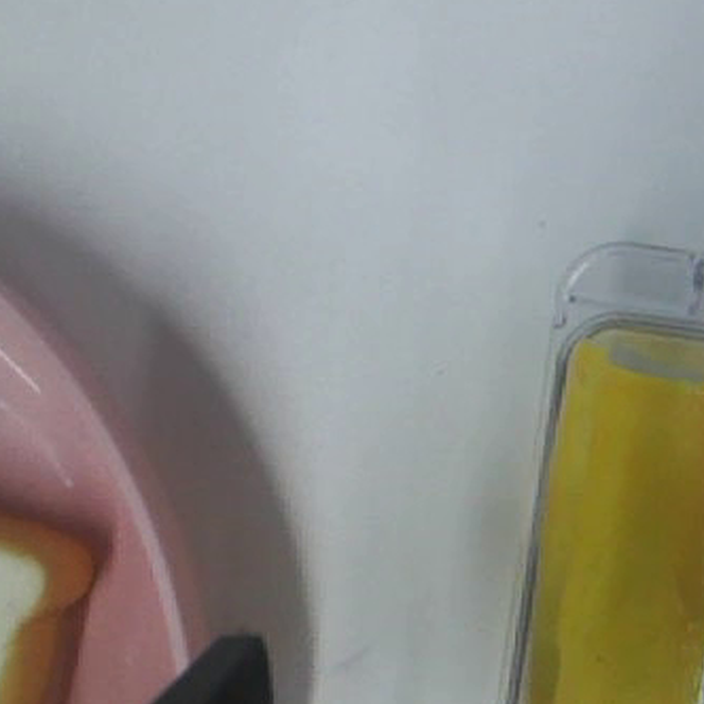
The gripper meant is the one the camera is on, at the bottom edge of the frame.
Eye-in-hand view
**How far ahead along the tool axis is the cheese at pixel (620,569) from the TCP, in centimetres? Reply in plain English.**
The along-axis distance from the fingertips to the cheese at pixel (620,569) works out to 6.6 cm.

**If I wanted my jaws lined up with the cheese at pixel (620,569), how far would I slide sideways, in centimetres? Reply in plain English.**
Centering the tool tip on the cheese at pixel (620,569) calls for a sideways translation of 2.6 cm to the right.

